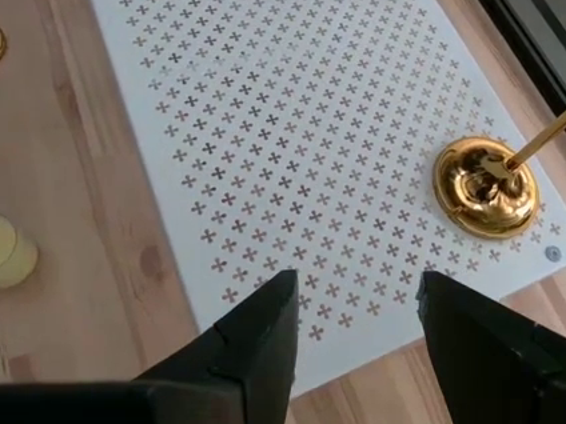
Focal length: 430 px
Can you estimate how far pixel (179, 96) is from the white rack at (290, 131)? 6.6 cm
Tell me the distance from the camera to the white rack at (290, 131). 25.4 cm
As seen in the photo, which lies farther from the camera: pixel (553, 50) or pixel (259, 151)? pixel (553, 50)
Distance of pixel (179, 96) from the lens? 25.4 cm
